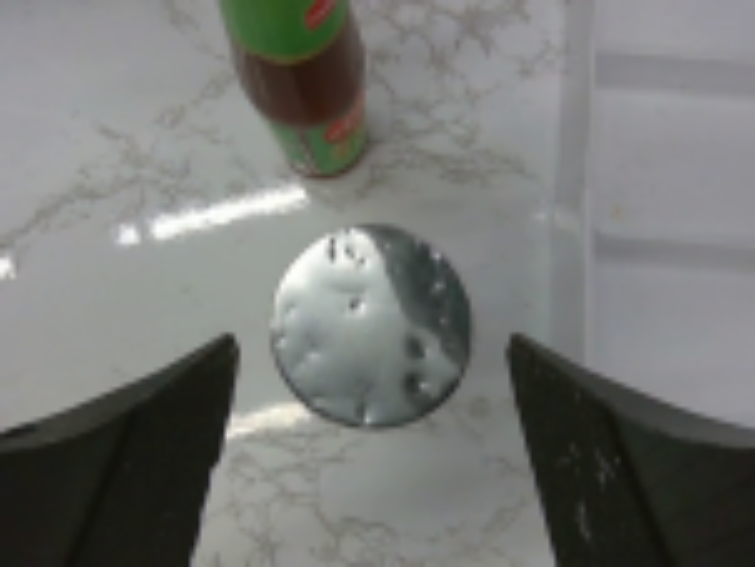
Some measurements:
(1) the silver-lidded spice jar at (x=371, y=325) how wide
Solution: 55 millimetres
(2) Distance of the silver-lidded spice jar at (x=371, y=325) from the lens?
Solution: 124 millimetres
